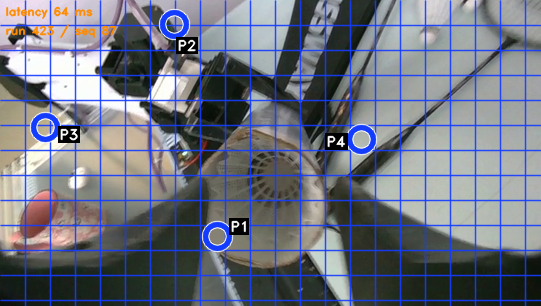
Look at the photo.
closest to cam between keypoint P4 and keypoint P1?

keypoint P1

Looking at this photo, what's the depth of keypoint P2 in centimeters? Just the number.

82

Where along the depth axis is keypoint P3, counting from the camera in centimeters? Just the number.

91

